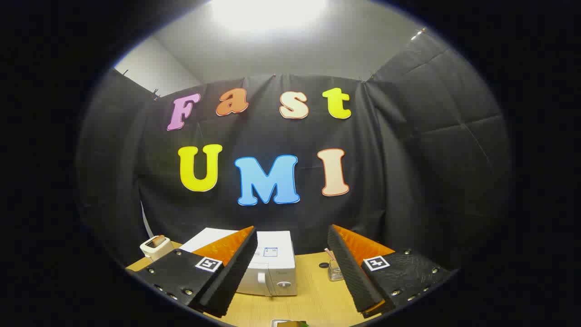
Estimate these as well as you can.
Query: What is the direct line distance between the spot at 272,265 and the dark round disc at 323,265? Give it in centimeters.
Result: 42.1 cm
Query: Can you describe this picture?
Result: A fisheye view shows a two-fingered gripper over a wooden-looking table with a white box-like object on it, in front of a black cloth with colorful letters spelling "Fast UMI".
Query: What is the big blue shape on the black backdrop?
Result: It is a cut-out letter M.
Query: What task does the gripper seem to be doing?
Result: Possibly approaching the white box-like object
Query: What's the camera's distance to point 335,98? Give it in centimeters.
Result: 89.0 cm
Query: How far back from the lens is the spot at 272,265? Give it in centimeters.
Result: 33.2 cm
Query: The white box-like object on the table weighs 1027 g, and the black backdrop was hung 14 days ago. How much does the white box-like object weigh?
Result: The white box-like object weighs 1027 g.
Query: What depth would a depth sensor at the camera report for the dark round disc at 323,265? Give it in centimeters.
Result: 60.0 cm
